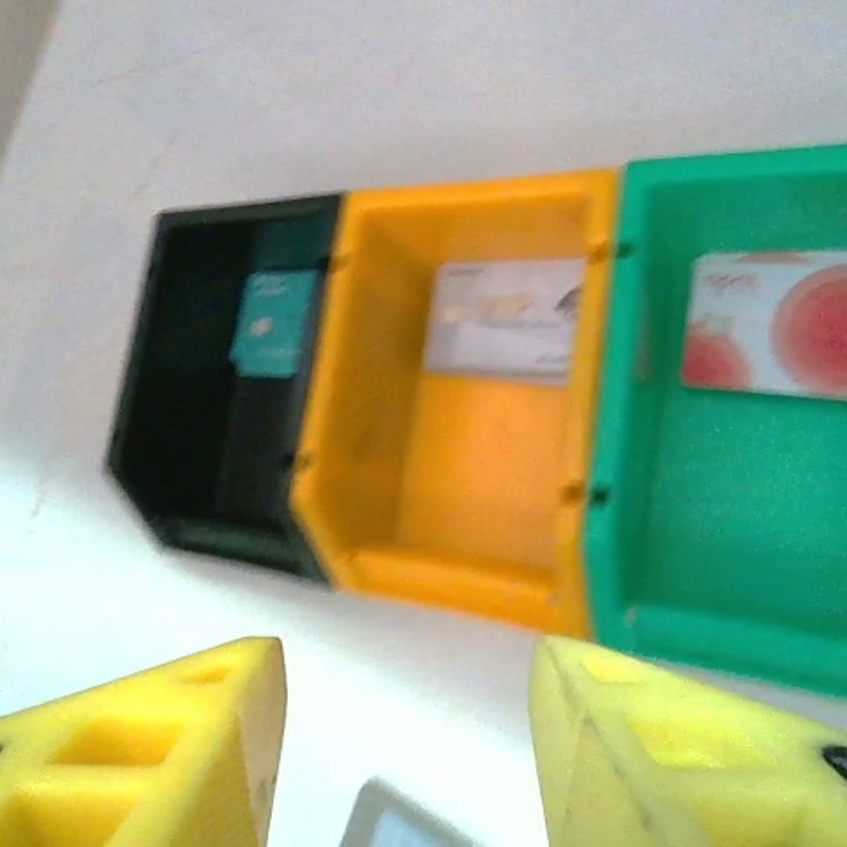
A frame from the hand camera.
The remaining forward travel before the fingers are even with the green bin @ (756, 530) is 16.0 centimetres.
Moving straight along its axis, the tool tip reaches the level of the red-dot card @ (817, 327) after 19.1 centimetres.
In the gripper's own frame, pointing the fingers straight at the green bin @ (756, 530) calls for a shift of 14.0 centimetres to the right and 9.0 centimetres down.
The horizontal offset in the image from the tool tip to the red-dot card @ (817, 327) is 16.2 centimetres to the right.
